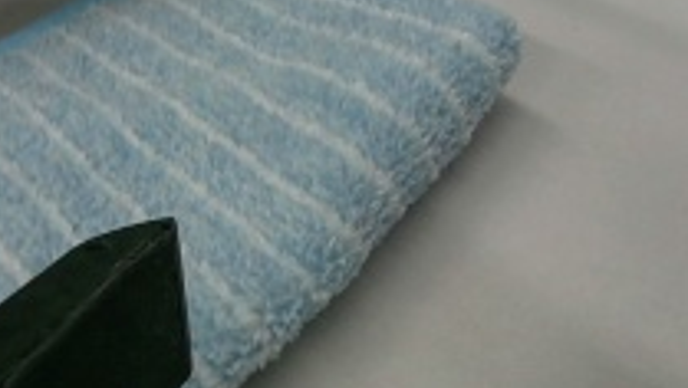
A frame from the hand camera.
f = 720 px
**Can you measure pixel (70,363) to pixel (301,310) (centimeters)? A rough figure will do. Tell me briefly.**
8 cm

**how far pixel (8,274) from pixel (288,356)
Use centimeters. A rough figure will do. Answer in a sentence.**
The distance is about 7 cm.

**For this image, determine the depth of pixel (446,110). Use centimeters. A rough figure will do. Answer in a sentence.**
It's 17 cm away.

**What's the camera depth reading for pixel (195,218) (centimeters)? A rough figure will do. Tell me briefly.**
17 cm.

**Checking: how far is pixel (8,274) from my camera right now (centimeters)? A rough figure will do. Tell me briefly.**
Looks like 18 cm.

